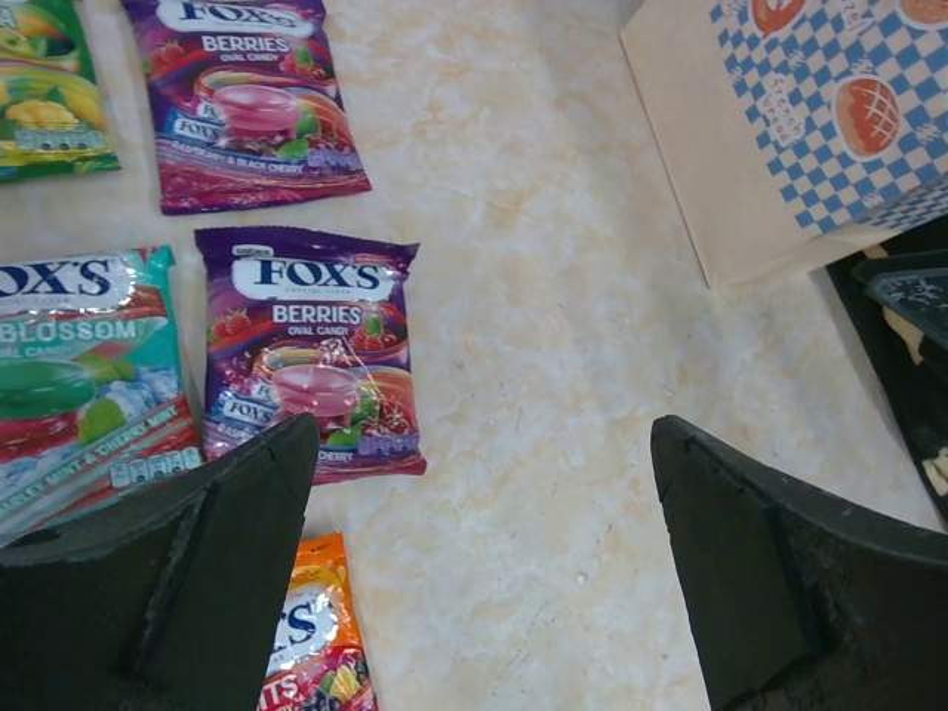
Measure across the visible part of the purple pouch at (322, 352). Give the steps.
Real span ≈ 12.0 cm
Endpoints: (208, 357), (408, 349)
Span in pixels = √((408 − 208)² + (357 − 349)²) = 200 px
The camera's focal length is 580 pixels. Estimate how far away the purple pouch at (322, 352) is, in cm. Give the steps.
Distance = focal length × real span / span in pixels = 580 × 12.0 / 200 = 34.8 cm
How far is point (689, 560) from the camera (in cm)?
12.3
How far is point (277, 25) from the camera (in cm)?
39.5
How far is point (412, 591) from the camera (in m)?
0.36
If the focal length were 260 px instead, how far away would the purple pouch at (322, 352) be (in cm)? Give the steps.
Distance = focal length × real span / span in pixels = 260 × 12.0 / 200 = 15.6 cm
